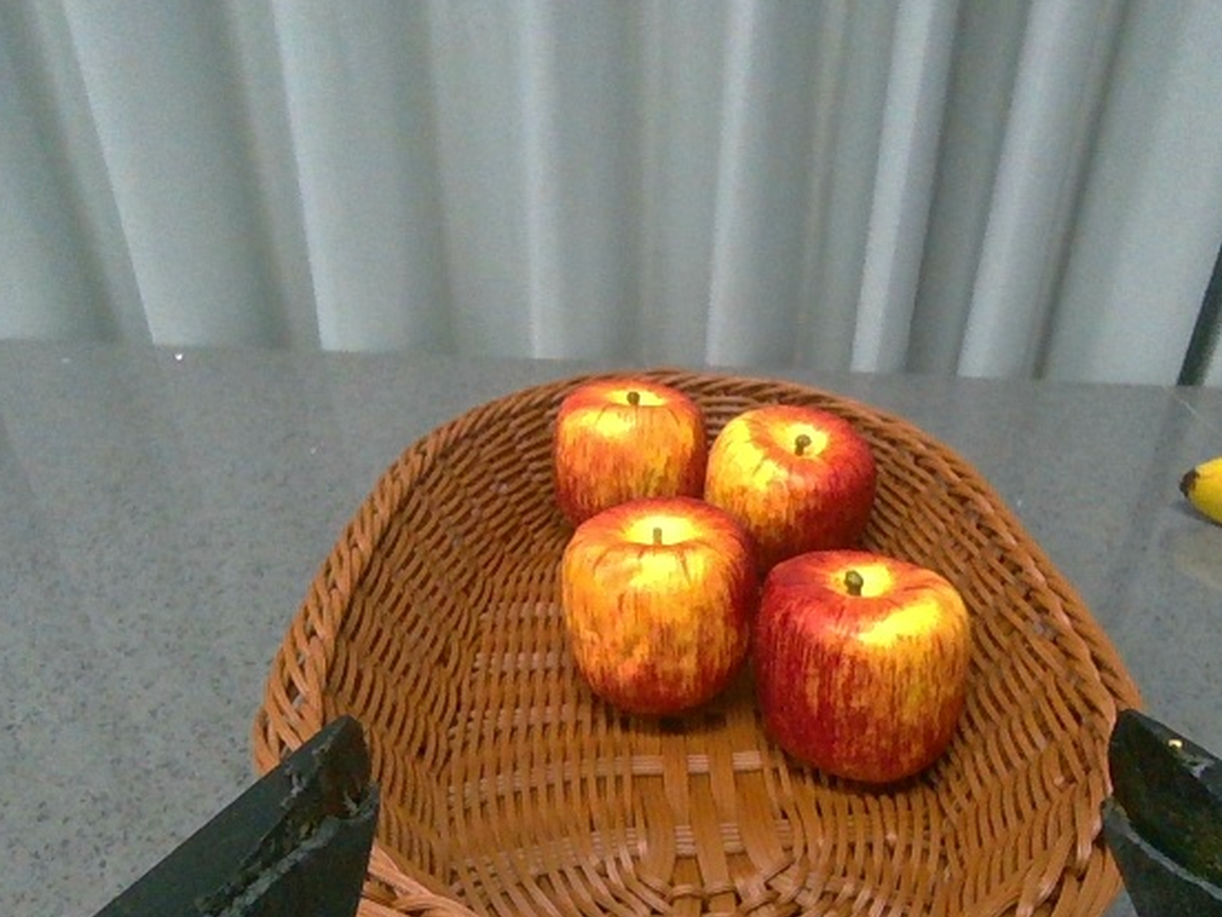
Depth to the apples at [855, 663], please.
0.251 metres
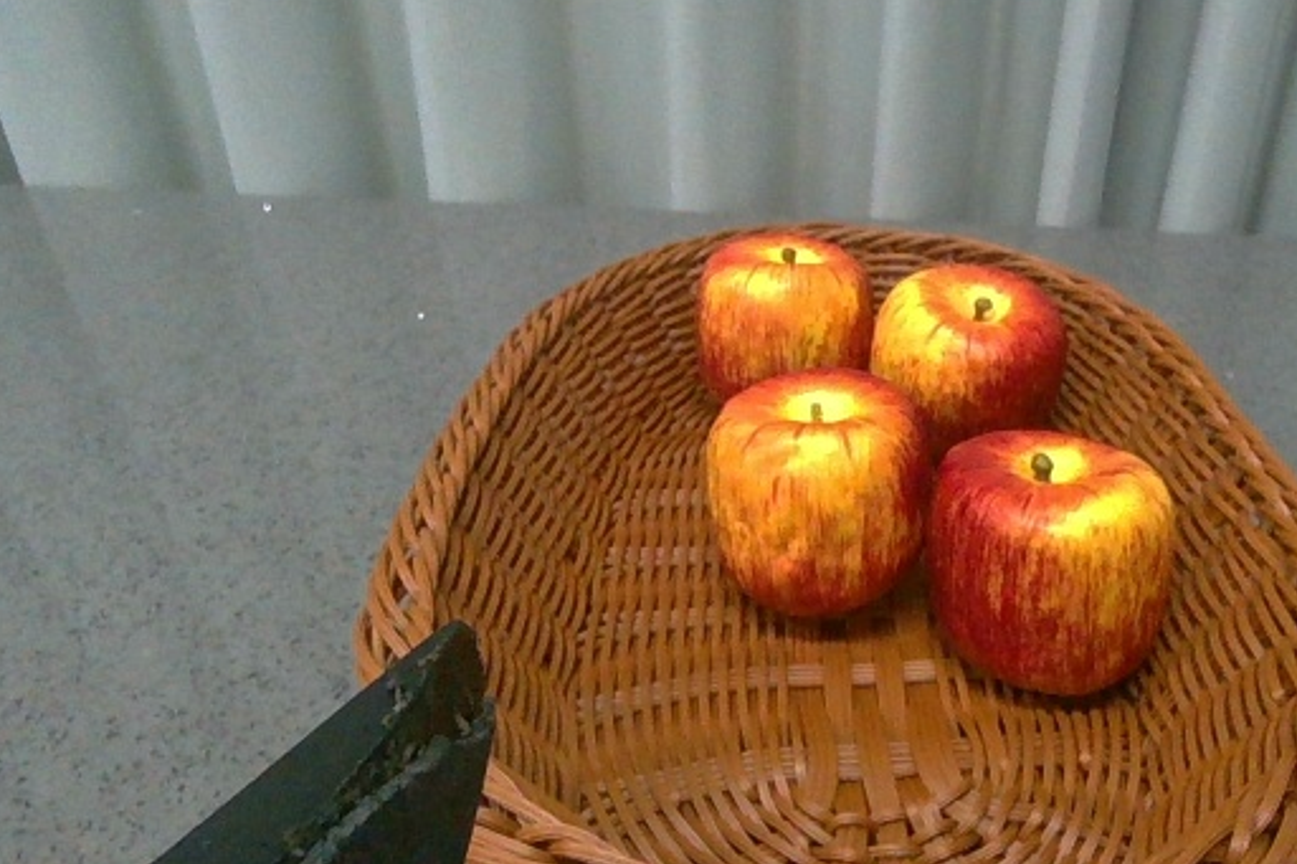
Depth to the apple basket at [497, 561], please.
0.273 metres
